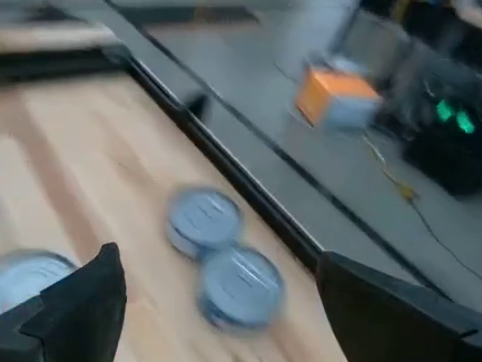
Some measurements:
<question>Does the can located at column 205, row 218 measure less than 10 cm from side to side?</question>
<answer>yes</answer>
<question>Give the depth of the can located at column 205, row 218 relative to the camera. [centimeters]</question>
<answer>around 40.0 cm</answer>
